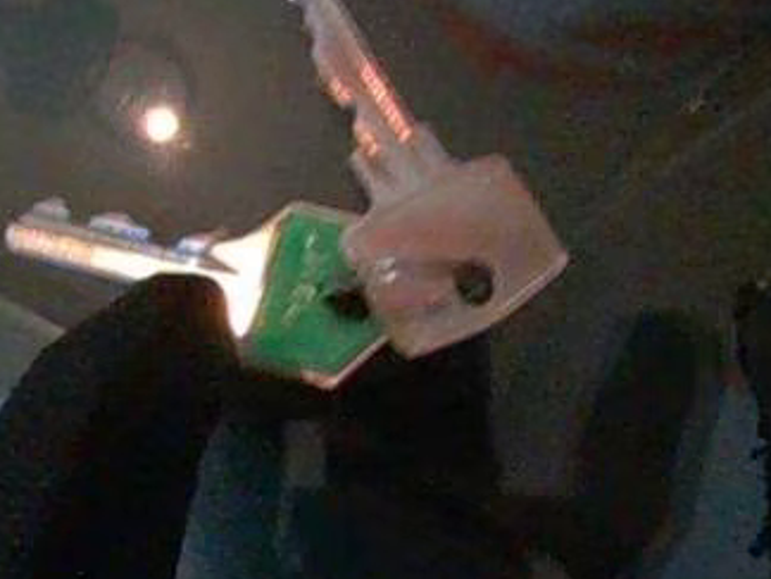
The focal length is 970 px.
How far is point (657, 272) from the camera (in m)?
0.119
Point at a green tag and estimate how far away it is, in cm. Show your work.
Position in the image: (305, 341)
Opposite edges: (302, 378), (349, 216)
Span in the image = √((349 − 302)² + (378 − 216)²) = 169 px
Physical span ≈ 2.0 cm
Depth = focal length × physical span / span in the image = 970 × 2.0 / 169 = 11.5 cm
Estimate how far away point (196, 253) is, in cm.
11.7
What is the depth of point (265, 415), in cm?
11.5
